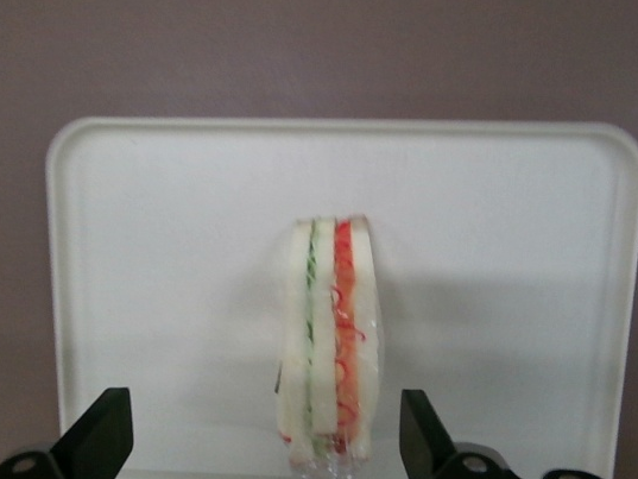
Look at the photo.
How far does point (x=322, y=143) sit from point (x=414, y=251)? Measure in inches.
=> 3.6 inches.
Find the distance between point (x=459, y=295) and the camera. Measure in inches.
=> 12.0 inches.
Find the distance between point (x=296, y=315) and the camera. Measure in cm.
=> 23.3 centimeters.
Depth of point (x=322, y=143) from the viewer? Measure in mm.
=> 297 millimeters.
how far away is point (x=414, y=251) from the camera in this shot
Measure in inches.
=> 11.9 inches.
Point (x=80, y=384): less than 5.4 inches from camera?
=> No.
